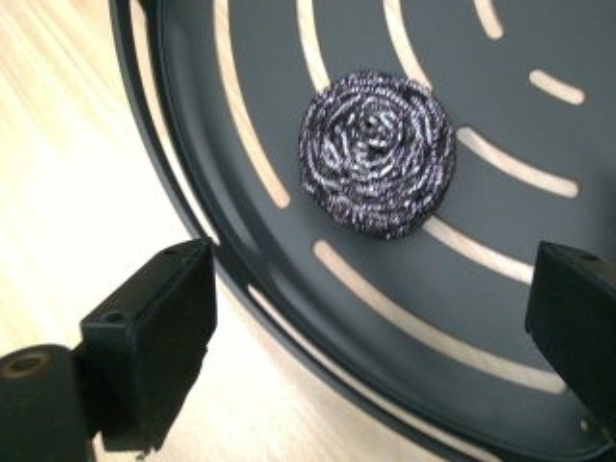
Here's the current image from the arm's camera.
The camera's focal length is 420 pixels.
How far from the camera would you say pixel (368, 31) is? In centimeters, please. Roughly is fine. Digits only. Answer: 19
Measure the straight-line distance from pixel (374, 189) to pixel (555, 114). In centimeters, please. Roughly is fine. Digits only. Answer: 10
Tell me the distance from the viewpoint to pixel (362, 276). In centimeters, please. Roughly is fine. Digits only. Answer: 18
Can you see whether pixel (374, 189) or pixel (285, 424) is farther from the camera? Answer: pixel (285, 424)
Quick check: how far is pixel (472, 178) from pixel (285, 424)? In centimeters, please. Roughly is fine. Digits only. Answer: 13
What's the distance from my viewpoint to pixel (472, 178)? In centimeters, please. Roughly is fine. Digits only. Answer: 18
